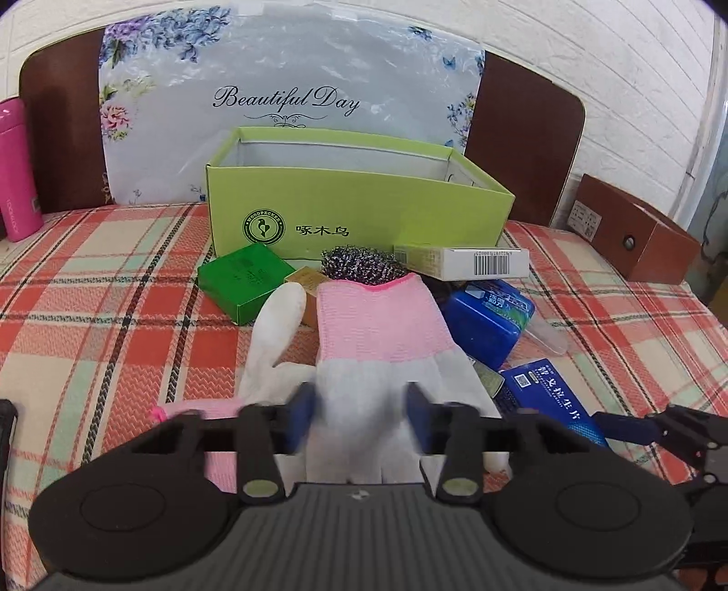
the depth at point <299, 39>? Approximately 289mm
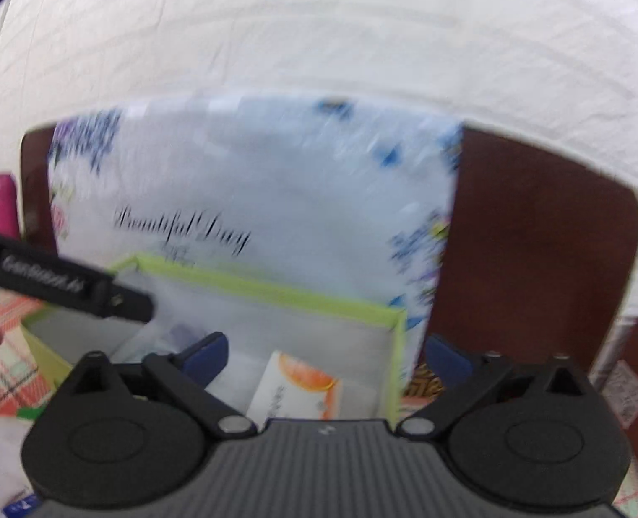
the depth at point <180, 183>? Approximately 258mm
